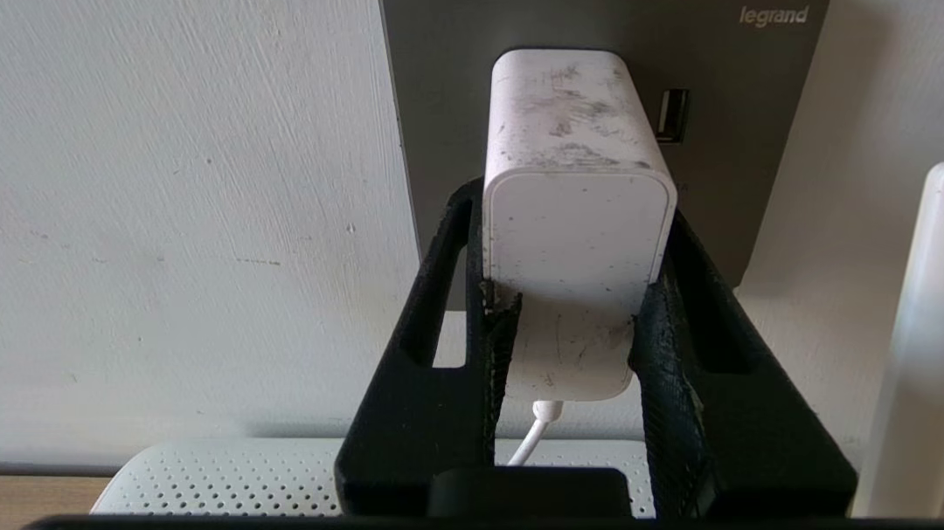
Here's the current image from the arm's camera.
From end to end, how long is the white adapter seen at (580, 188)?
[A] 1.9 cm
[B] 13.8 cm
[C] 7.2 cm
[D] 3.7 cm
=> C
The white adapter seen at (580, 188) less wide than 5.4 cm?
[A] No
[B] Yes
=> B
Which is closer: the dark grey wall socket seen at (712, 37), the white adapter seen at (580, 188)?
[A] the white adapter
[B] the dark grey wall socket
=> A
